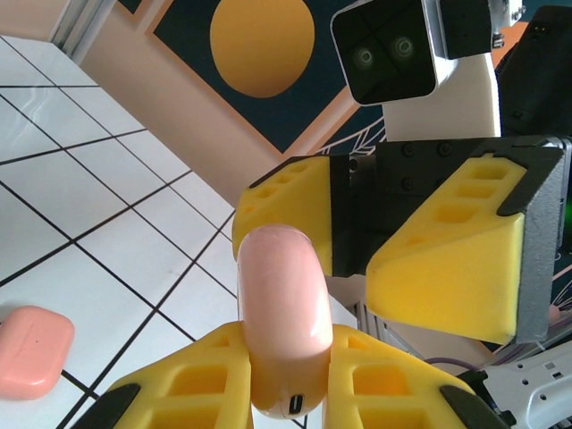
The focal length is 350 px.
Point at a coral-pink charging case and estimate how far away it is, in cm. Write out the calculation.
Location: (37, 335)
Opposite edges: (37, 307), (37, 398)
Span in pixels = 398 - 307 = 91 px
True span ~ 5.8 cm
Depth = focal length * true span / span in pixels = 350 * 5.8 / 91 = 22.3 cm
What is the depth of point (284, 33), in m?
0.58
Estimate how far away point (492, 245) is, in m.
0.08
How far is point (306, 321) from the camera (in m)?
0.07
